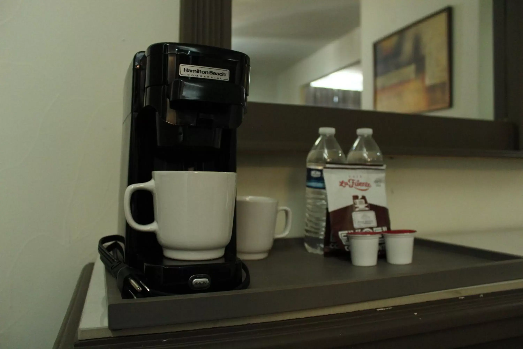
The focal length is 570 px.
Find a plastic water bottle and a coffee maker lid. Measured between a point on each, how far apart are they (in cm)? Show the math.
Plastic water bottle: at (318, 186), depth ≈ 84.4 cm
Coffee maker lid: at (195, 51), depth ≈ 59.3 cm
Gap in the image plane ≈ 21.1 cm
Depth gap = 84.4 - 59.3 = 25.1 cm
Distance = √(gap in the image plane² + depth gap²) = √(21.1² + 25.1²) = 32.8 cm
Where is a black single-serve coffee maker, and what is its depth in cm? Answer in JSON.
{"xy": [180, 138], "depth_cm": 61.5}
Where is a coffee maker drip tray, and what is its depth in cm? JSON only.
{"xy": [194, 275], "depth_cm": 58.6}
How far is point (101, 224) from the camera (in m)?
0.873
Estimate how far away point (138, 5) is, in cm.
89.7
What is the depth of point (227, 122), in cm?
62.0
